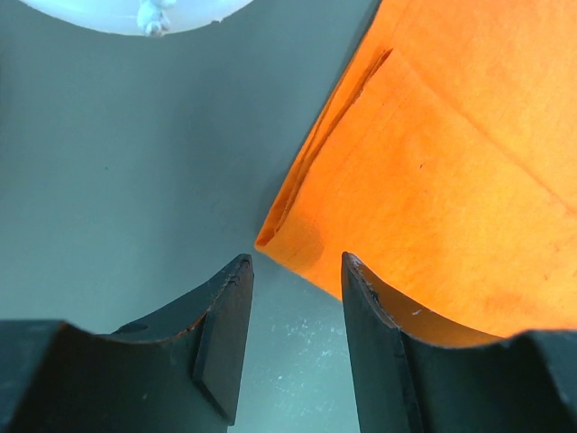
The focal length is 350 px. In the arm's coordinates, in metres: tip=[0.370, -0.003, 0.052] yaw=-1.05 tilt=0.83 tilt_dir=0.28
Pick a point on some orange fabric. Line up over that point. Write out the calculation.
Orange fabric: at (434, 170)
Where the gripper would land: (282, 252)
Offset right in the image ≈ 0.083 m
Offset up in the image ≈ 0.041 m
Image right, in the arm's axes = (cos(yaw), sin(yaw)) = (cos(-1.05), sin(-1.05)) = (0.498, -0.867)
Image up, in the arm's axes = (-sin(yaw), cos(yaw)) = (0.867, 0.498)
Move = offset right × image right + offset up × image up = 0.083 × (0.498, -0.867) + 0.041 × (0.867, 0.498) = (0.077, -0.052) m
Target = tip + move = (0.370, -0.003) + (0.077, -0.052) = (0.447, -0.055) m
Distance to move = √(0.077² + (-0.052)²) = 0.093 m
Already lined up (within 0.02 m)? 0.093 ≥ 0.02, so no
